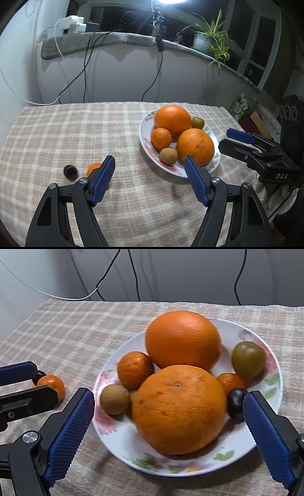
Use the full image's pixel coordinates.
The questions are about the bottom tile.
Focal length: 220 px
1. Can you tell how far the spot at <273, 303> is from the camera in cm?
41.4
2. Which has the lower depth value, the greenish fruit @ <248, 359> or the spot at <122, 423>?
greenish fruit @ <248, 359>
3. Which one is closer up, the spot at <272, 264> or the white flowered plate @ <269, 391>?
white flowered plate @ <269, 391>
4. Identify the one closer to the camera: the spot at <68, 438> or the spot at <123, 380>.
spot at <68, 438>
5. Between the spot at <284, 406> and the spot at <3, 263>, which is further from where the shot was taken?
spot at <3, 263>
